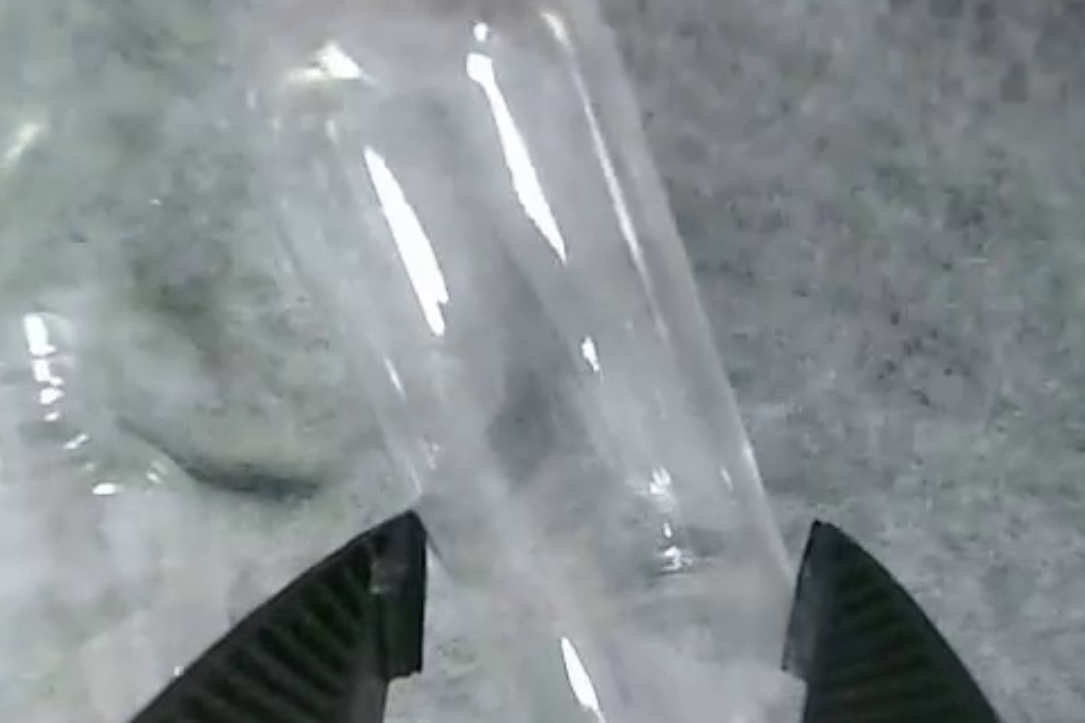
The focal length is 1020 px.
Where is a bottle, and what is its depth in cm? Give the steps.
Location: (445, 130)
Edges: (345, 348), (675, 236)
Apparent size = sqrt((675 - 345)^2 + (348 - 236)^2) = 348 px
Actual size: about 4.9 cm
Depth = focal length * actual size / apparent size = 1020 * 4.9 / 348 = 14.4 cm
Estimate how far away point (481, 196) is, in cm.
14.0
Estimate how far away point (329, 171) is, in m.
0.14
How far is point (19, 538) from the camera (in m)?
0.16
